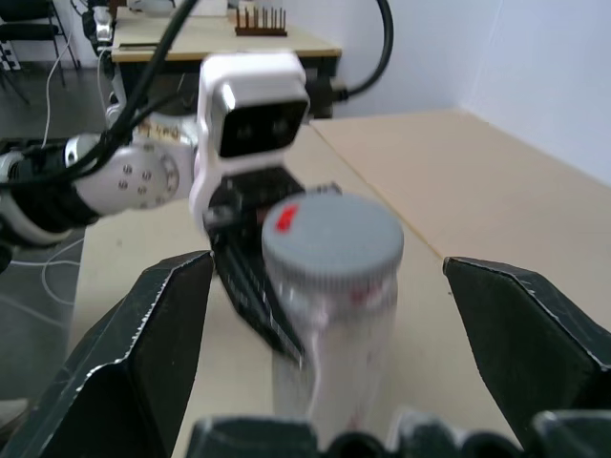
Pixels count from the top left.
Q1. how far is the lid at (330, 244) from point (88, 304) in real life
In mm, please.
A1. approx 315 mm

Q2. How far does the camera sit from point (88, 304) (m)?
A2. The camera is 0.344 m from point (88, 304).

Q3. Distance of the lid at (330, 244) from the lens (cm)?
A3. Approximately 11.3 cm.

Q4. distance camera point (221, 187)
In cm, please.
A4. Point (221, 187) sits about 19.4 cm away.

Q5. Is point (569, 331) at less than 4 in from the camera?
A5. Yes

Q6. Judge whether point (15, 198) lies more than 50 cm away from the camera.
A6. No

